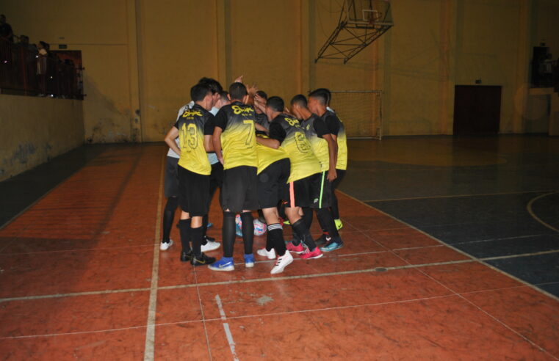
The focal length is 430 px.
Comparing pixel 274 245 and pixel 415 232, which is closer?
pixel 274 245

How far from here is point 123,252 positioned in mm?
4984

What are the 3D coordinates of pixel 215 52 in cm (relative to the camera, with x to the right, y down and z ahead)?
(-300, -602, 2033)

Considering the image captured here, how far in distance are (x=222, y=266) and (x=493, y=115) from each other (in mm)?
24820

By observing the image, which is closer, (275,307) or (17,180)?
(275,307)

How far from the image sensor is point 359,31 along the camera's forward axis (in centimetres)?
2172

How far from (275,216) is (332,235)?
88 cm

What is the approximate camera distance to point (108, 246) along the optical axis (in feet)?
17.2

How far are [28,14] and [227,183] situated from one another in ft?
62.4

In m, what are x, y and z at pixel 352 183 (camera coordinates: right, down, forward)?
(1.62, 0.06, 9.54)

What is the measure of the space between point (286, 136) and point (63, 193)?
5.74m

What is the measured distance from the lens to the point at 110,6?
19.1 m

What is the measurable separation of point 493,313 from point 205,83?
348cm

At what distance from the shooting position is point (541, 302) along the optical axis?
358 cm

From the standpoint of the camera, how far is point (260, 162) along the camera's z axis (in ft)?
14.5

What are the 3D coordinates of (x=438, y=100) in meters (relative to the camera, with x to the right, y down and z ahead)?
(8.77, -4.45, 23.92)

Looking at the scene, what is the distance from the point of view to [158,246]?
17.1ft

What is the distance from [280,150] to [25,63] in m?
10.5

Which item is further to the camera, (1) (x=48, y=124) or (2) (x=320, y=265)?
(1) (x=48, y=124)

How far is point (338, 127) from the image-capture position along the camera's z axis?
516 cm

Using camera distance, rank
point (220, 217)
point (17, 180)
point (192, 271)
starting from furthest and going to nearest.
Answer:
1. point (17, 180)
2. point (220, 217)
3. point (192, 271)

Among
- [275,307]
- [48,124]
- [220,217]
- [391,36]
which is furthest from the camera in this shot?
[391,36]

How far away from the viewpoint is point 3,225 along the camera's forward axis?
6.08 m
